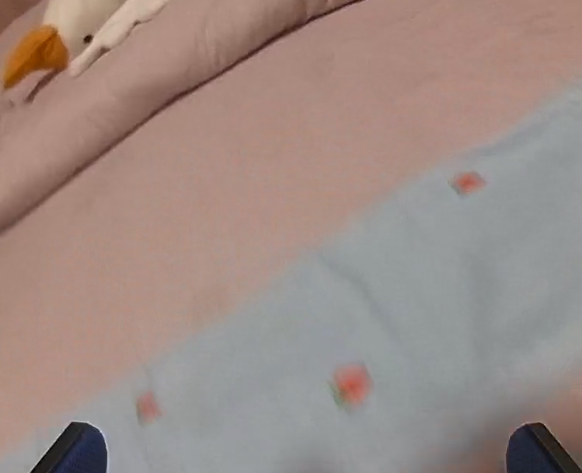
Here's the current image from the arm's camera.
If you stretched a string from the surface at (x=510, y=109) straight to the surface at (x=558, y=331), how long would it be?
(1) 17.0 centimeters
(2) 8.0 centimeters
1
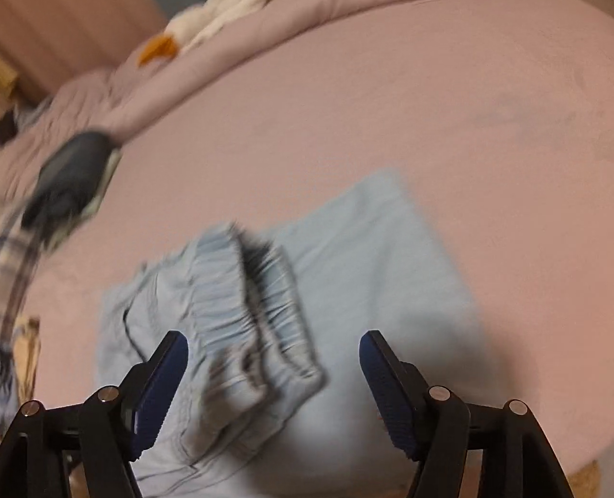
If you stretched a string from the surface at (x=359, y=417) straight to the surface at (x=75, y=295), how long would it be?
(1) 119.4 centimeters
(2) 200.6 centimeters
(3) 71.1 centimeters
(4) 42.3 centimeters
4
